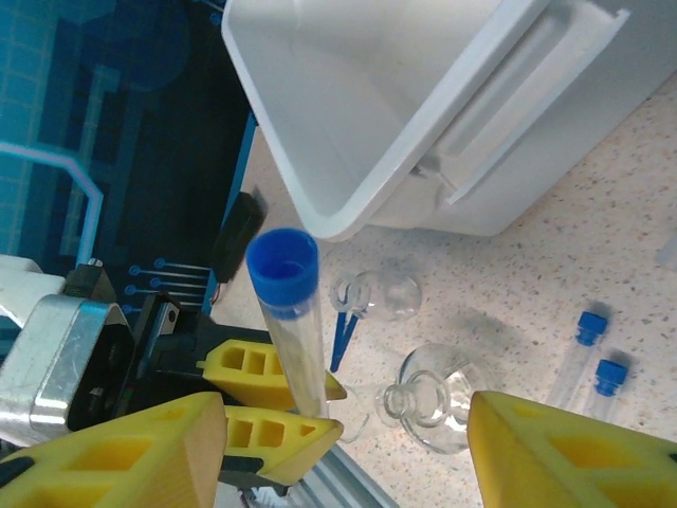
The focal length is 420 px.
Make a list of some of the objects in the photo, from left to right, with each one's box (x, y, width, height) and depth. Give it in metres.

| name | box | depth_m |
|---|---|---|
| black plastic object | [62, 265, 54, 39] | 0.142 |
| black plastic object | [67, 324, 67, 108] | 0.145 |
| black plastic object | [130, 292, 69, 87] | 0.198 |
| black plastic object | [211, 193, 53, 90] | 0.636 |
| white plastic bin | [222, 0, 406, 240] | 0.435 |
| clear glass flask | [329, 344, 168, 110] | 0.289 |
| clear glass flask | [330, 270, 92, 52] | 0.372 |

